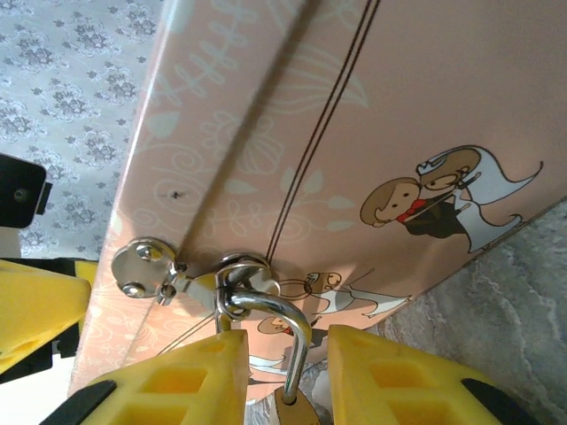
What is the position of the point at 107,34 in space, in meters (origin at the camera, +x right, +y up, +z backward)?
(-0.302, 0.305, -0.584)

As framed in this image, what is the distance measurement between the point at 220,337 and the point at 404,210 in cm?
5.2

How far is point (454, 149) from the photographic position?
0.064m

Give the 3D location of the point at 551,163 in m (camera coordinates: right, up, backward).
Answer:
(0.053, 0.010, -0.068)

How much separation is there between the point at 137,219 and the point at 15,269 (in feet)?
0.410

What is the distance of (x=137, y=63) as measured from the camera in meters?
0.606

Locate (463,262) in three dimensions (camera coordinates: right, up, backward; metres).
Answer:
(0.047, -0.013, -0.090)

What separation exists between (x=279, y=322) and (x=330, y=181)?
0.055m

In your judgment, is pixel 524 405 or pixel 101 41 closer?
pixel 524 405

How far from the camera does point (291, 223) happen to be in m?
0.073

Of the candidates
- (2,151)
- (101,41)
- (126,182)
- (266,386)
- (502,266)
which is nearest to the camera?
(126,182)

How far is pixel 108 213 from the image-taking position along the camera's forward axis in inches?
24.06

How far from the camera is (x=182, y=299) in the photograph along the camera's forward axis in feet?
0.285

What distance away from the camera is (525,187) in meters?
0.072

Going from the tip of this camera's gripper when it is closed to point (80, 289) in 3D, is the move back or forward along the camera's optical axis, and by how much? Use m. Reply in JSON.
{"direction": "forward", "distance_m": 0.062}

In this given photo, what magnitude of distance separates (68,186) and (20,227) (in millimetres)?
424

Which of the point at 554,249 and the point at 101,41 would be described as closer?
the point at 554,249

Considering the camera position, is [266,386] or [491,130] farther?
[266,386]

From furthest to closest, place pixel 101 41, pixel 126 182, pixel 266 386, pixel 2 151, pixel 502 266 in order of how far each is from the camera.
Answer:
pixel 101 41 > pixel 2 151 > pixel 266 386 > pixel 502 266 > pixel 126 182

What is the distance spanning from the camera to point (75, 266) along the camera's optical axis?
0.714 ft

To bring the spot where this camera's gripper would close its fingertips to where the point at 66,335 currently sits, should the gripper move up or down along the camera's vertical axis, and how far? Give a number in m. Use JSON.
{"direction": "down", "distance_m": 0.040}

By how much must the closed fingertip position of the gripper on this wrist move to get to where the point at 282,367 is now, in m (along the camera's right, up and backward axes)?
(-0.002, -0.024, -0.041)

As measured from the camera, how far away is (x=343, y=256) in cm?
8.3

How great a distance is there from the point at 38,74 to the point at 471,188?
0.686m

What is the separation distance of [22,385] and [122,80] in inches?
21.61

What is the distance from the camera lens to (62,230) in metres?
0.586

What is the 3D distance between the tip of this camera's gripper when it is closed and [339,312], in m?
0.019
